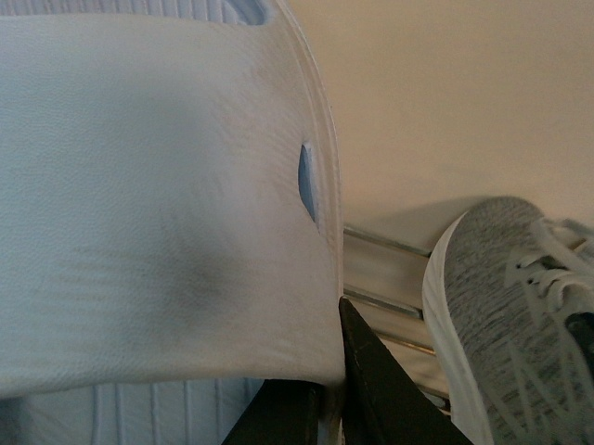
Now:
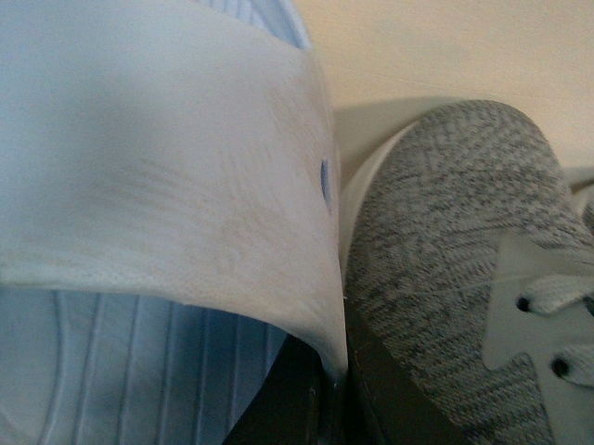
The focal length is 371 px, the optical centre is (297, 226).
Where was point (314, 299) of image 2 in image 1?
moved
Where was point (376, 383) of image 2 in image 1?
on the gripper
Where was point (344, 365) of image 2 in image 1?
on the gripper
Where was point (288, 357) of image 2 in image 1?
on the gripper
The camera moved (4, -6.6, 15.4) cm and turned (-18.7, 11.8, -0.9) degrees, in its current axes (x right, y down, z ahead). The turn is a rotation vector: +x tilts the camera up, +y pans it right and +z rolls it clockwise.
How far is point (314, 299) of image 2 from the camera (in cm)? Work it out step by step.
Same point in image 1: it moved, so can't triangulate
Estimated depth ≈ 7.2 cm
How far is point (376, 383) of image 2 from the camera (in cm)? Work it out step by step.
Same point in image 1: it moves with the camera, so can't triangulate
Estimated depth ≈ 6.8 cm
